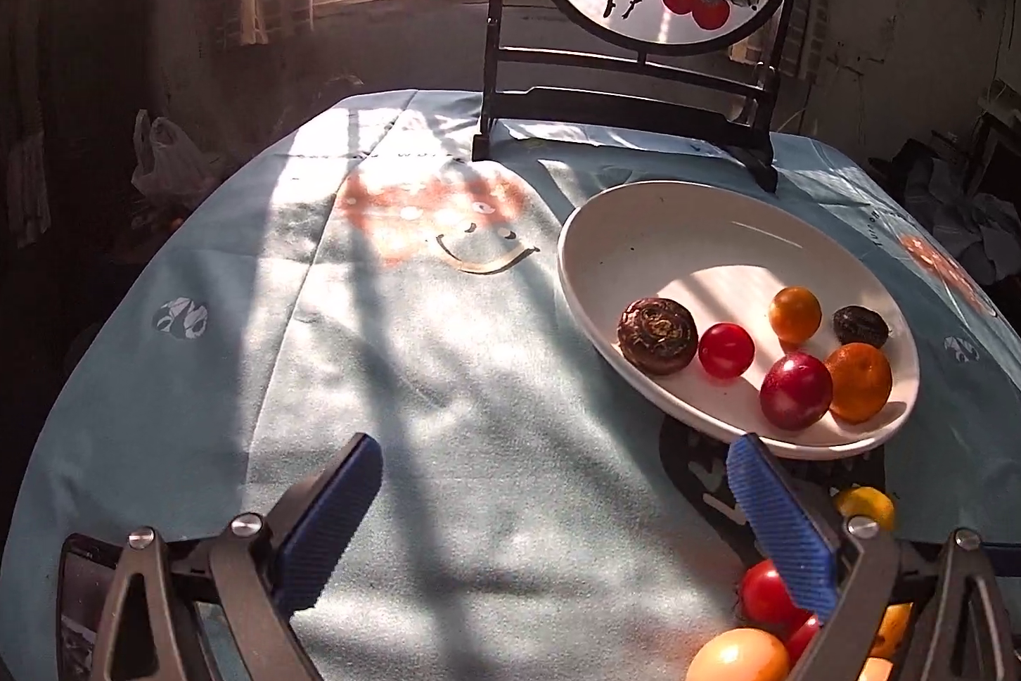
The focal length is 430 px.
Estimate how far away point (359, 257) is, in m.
0.269
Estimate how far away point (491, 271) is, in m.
0.279
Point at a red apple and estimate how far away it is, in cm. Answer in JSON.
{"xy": [797, 388], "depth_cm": 18.1}
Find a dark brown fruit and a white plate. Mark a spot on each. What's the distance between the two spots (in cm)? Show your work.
Dark brown fruit: at (657, 331), depth ≈ 21.4 cm
White plate: at (719, 252), depth ≈ 32.1 cm
Difference in the image plane ≈ 9.7 cm
Depth difference = 32.1 - 21.4 = 10.7 cm
Total distance = √(difference in the image plane² + depth difference²) = √(9.7² + 10.7²) = 14.4 cm
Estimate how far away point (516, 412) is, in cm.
19.9
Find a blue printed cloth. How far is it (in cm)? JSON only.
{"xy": [519, 604], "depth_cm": 13.6}
